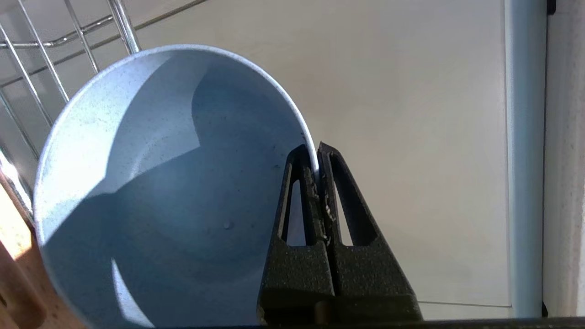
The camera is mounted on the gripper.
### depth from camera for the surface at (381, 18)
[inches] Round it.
8 inches

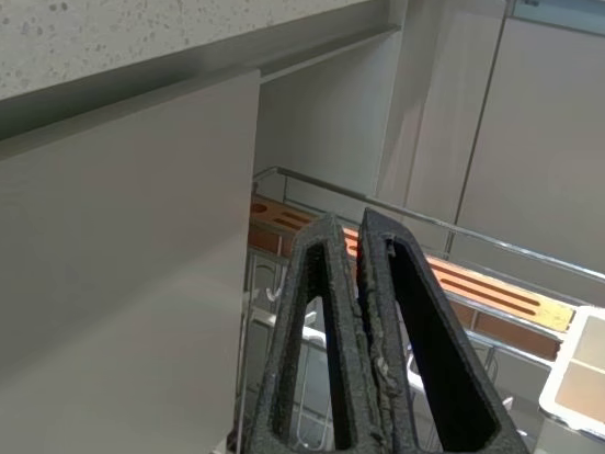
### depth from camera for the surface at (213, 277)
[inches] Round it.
20 inches

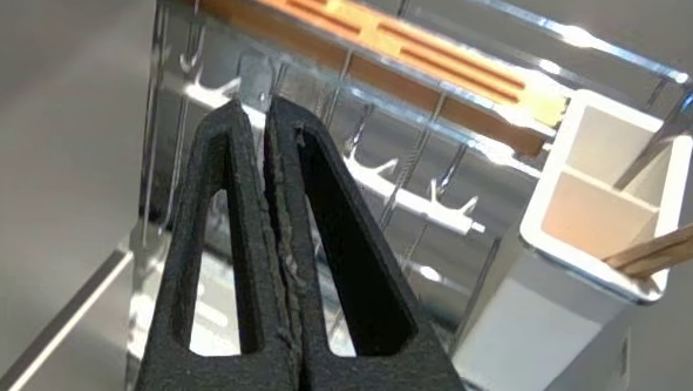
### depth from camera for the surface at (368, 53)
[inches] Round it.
22 inches

